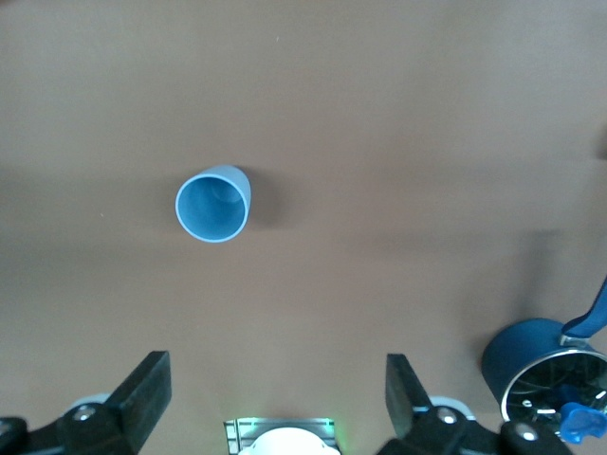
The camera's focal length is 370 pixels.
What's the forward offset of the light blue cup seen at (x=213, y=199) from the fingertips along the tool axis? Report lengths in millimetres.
339 millimetres
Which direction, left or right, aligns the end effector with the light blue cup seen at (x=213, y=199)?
left
